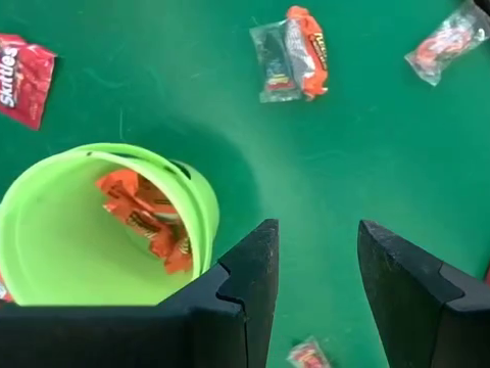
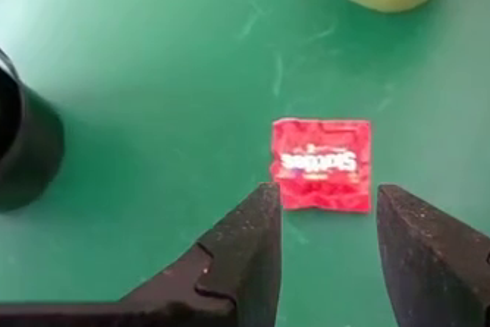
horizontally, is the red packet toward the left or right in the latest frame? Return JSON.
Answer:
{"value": "right"}
